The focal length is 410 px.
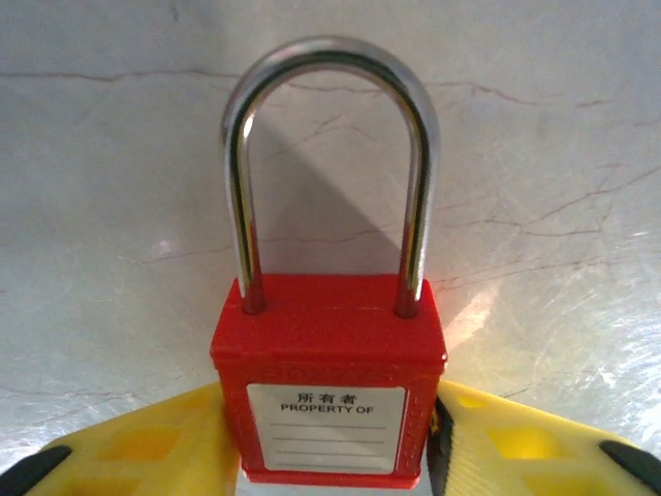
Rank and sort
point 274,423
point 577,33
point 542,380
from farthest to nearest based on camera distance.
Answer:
1. point 542,380
2. point 274,423
3. point 577,33

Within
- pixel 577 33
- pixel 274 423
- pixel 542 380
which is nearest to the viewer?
pixel 577 33

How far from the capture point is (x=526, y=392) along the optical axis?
0.323 feet

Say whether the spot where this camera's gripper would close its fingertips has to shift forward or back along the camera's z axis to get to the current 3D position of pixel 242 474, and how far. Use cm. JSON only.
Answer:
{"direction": "forward", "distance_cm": 3.5}

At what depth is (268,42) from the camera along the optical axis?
57 mm

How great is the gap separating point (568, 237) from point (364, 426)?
0.165 ft

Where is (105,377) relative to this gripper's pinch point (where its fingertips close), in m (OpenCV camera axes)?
(-0.058, -0.002, 0.011)

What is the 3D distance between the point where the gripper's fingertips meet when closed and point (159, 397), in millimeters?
48

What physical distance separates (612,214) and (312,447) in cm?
7.0

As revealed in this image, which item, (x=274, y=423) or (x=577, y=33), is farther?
(x=274, y=423)

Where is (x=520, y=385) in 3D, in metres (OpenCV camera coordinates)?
(0.047, 0.033, 0.097)

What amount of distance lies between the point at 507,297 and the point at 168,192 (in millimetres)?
68

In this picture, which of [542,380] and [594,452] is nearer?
[594,452]

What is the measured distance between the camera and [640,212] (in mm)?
69

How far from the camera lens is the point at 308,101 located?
0.061m

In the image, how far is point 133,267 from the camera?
82 mm

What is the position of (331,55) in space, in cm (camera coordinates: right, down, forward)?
(0.1, -2.3, 4.7)

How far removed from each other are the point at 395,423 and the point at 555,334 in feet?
0.136

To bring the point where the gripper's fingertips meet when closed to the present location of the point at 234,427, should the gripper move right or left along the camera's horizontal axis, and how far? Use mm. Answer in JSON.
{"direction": "left", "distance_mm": 19}

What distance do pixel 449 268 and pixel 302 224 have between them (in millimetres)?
30

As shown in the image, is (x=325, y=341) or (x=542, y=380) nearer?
(x=325, y=341)

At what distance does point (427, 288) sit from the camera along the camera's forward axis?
0.246 feet

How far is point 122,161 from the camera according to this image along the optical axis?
0.225ft

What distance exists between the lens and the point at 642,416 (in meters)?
0.102

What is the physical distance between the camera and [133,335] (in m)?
0.093

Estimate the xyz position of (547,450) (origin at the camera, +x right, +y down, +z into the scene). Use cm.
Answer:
(3.7, 3.3, 6.7)

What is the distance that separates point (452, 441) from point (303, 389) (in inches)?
1.09
